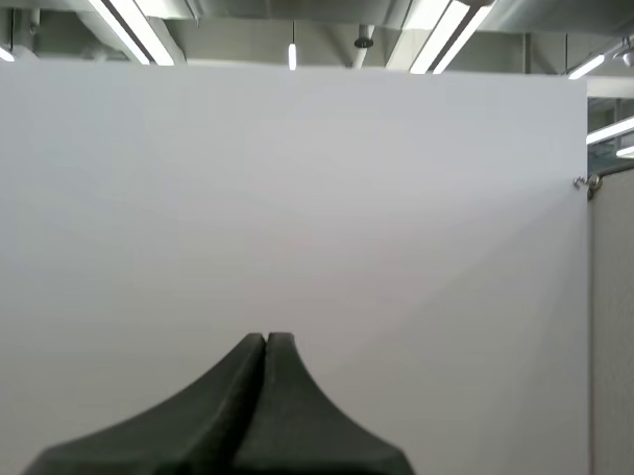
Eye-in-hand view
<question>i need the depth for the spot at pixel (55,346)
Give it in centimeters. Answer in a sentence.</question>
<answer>The camera sees the spot at pixel (55,346) at a depth of 55.3 centimeters.</answer>
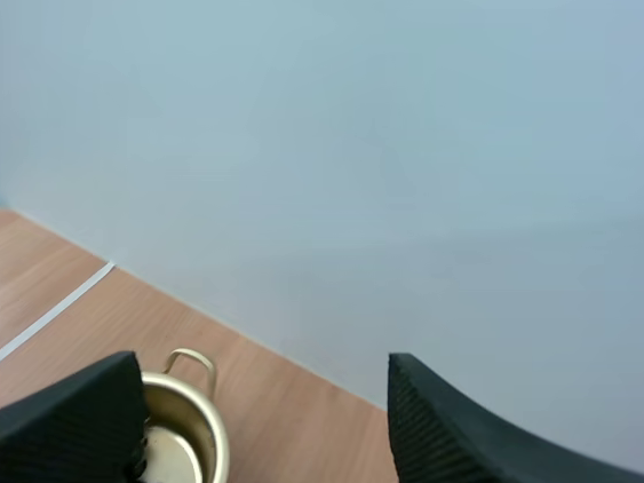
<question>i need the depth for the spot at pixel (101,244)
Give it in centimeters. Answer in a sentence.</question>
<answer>The camera sees the spot at pixel (101,244) at a depth of 58.1 centimeters.</answer>
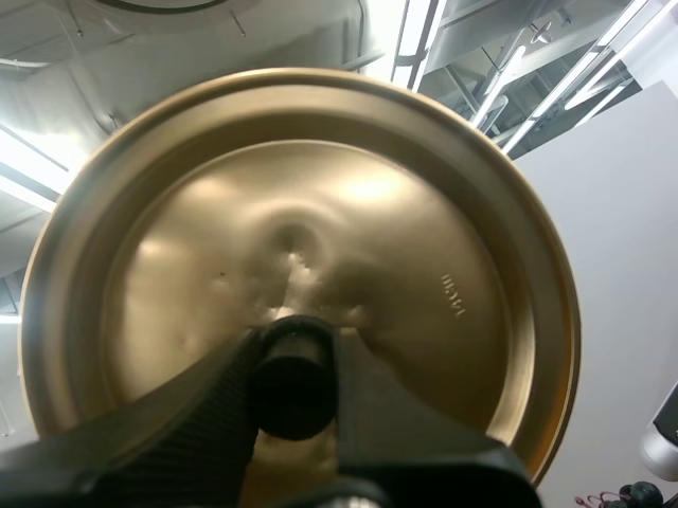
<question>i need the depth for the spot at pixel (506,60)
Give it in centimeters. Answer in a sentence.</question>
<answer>The camera sees the spot at pixel (506,60) at a depth of 372.8 centimeters.</answer>
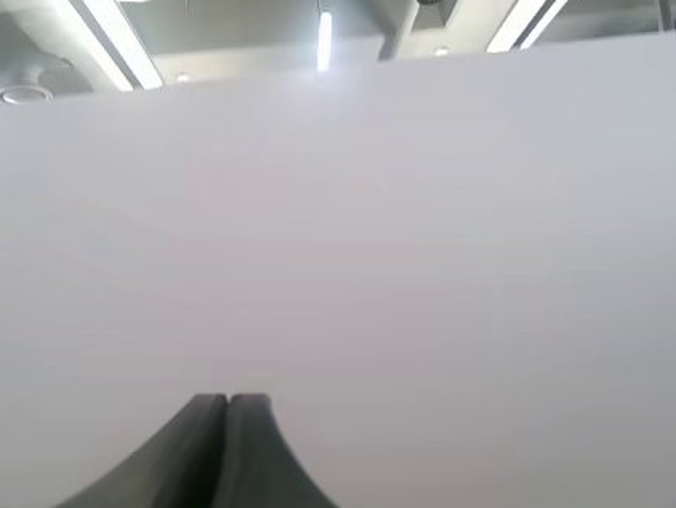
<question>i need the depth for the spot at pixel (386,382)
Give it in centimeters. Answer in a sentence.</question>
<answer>The camera sees the spot at pixel (386,382) at a depth of 59.8 centimeters.</answer>
